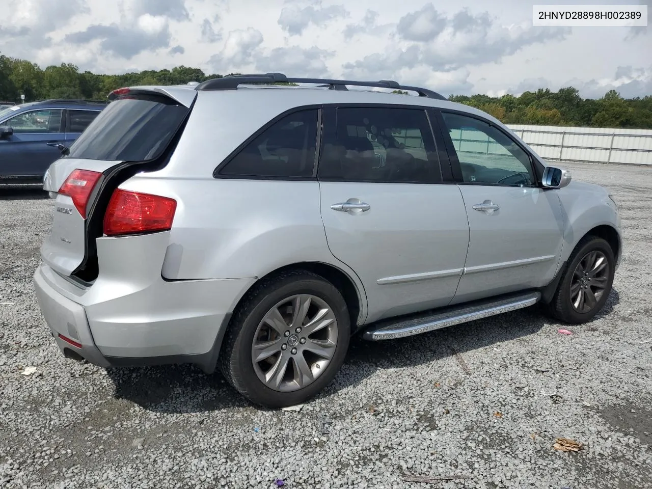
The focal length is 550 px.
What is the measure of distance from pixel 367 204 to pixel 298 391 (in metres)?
1.18

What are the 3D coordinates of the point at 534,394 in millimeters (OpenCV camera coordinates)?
(1339, 963, 3543)

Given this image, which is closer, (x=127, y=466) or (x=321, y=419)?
(x=127, y=466)

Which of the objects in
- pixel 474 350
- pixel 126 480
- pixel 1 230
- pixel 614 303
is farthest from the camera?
pixel 1 230

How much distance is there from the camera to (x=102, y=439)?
114 inches

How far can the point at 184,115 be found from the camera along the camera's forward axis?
295cm

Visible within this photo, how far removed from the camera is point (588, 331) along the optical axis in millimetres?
4711

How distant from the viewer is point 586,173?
2198cm

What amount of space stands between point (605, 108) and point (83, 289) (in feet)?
224

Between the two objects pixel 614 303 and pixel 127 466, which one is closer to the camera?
pixel 127 466

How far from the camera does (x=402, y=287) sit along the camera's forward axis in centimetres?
357

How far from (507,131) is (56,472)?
3724mm

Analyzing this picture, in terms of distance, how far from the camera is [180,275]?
2730mm

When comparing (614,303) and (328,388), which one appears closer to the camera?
(328,388)

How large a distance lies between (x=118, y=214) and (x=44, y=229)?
19.2 feet

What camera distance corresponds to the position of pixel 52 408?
10.4 ft

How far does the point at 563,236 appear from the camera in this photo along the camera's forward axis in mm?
4426

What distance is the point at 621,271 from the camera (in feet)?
22.4

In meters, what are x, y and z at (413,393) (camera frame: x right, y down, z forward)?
(0.56, 0.95, 3.50)

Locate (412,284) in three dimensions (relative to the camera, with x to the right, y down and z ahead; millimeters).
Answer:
(566, 265, 3615)

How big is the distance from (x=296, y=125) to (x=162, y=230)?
3.41 feet

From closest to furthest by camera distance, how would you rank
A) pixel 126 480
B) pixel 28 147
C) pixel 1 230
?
1. pixel 126 480
2. pixel 1 230
3. pixel 28 147

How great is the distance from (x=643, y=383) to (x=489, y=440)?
148 cm
